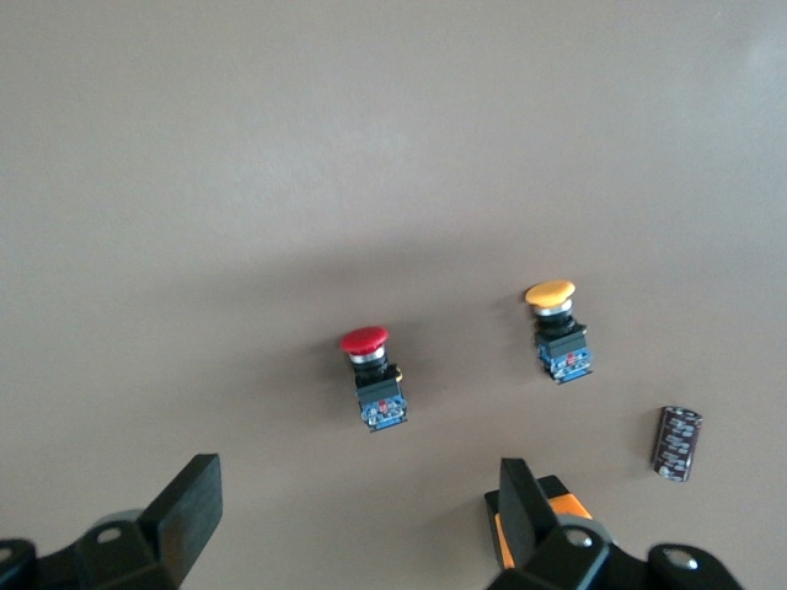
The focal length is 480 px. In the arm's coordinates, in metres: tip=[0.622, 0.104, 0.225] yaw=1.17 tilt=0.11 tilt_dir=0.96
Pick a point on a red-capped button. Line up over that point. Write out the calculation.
Red-capped button: pixel (364, 341)
Going straight down, the gripper lands at: (350, 332)
Gap right in the image ~ 0.010 m
Gap up in the image ~ -0.004 m
Image right, in the arm's axes = (cos(yaw), sin(yaw)) = (cos(1.17), sin(1.17)) = (0.390, 0.921)
Image up, in the arm's axes = (-sin(yaw), cos(yaw)) = (-0.921, 0.390)
Move = gap right * image right + gap up * image up = 0.010 * (0.390, 0.921) + (-0.004) * (-0.921, 0.390) = (0.008, 0.008) m
New position = tip + move = (0.622, 0.104) + (0.008, 0.008) = (0.630, 0.112) m
Length of the move = sqrt(0.008**2 + 0.008**2) = 0.011 m
Lined up to begin with (within 0.02 m)? 0.011 < 0.02, so yes
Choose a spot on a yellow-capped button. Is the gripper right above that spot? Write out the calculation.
Yellow-capped button: pixel (547, 295)
Going straight down, the gripper lands at: (350, 332)
Gap right in the image ~ 0.158 m
Gap up in the image ~ 0.029 m
Image right, in the arm's axes = (cos(yaw), sin(yaw)) = (cos(1.17), sin(1.17)) = (0.390, 0.921)
Image up, in the arm's axes = (-sin(yaw), cos(yaw)) = (-0.921, 0.390)
Move = gap right * image right + gap up * image up = 0.158 * (0.390, 0.921) + 0.029 * (-0.921, 0.390) = (0.035, 0.157) m
New position = tip + move = (0.622, 0.104) + (0.035, 0.157) = (0.657, 0.261) m
Length of the move = sqrt(0.035**2 + 0.157**2) = 0.161 m
Lined up (within 0.02 m)? 0.161 >= 0.02, so no
